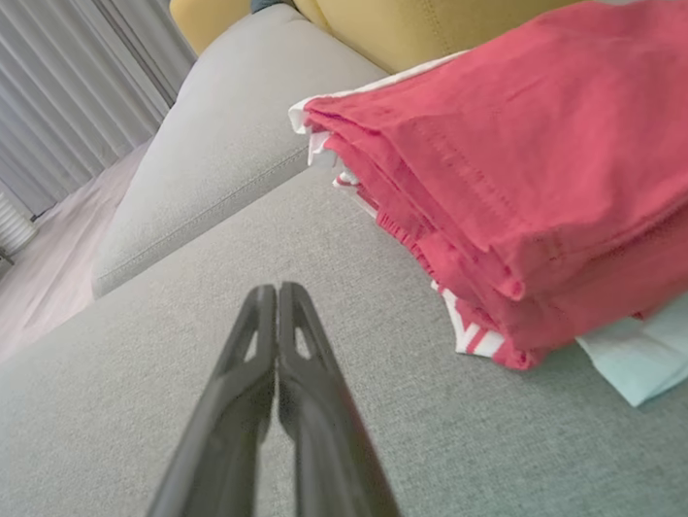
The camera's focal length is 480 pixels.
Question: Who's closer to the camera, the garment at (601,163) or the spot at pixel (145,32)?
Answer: the garment at (601,163)

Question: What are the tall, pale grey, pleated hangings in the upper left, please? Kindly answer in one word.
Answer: Curtains

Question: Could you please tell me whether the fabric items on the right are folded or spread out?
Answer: They are folded and stacked in a pile.

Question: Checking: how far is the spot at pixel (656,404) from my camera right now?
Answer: 0.5 ft

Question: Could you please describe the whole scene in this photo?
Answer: The gripper's two dark jaws reach over a grey fabric sofa, with a stack of mostly red clothes lying on the right. Some white and pale blue-green fabric shows among the stack, and there is a mustard-yellow cushioned part behind it. In the background on the left are pale grey curtains and a light floor.

